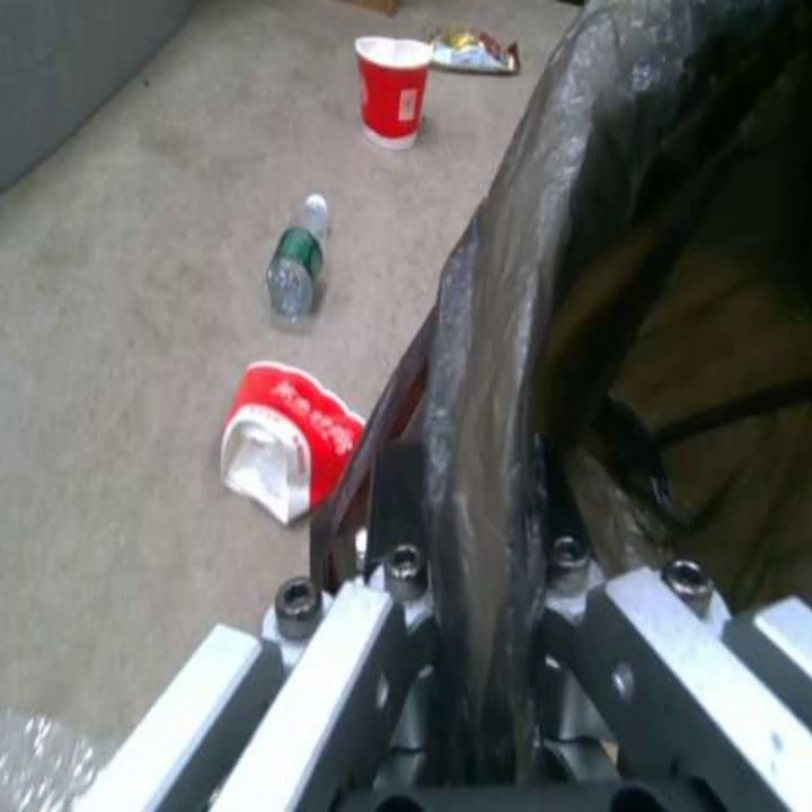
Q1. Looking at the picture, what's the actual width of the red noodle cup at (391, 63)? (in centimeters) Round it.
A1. 11 cm

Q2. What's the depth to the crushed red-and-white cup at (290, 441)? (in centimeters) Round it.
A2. 51 cm

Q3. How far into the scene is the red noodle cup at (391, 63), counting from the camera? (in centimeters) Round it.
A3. 90 cm

